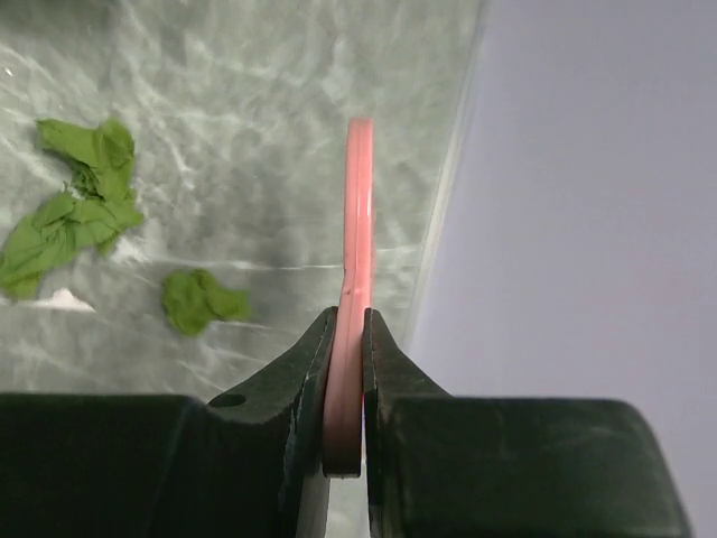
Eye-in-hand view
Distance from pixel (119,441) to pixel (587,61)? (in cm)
46.9
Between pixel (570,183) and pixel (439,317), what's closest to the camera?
pixel (570,183)
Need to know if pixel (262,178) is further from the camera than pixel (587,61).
no
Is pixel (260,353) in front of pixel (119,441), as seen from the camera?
no
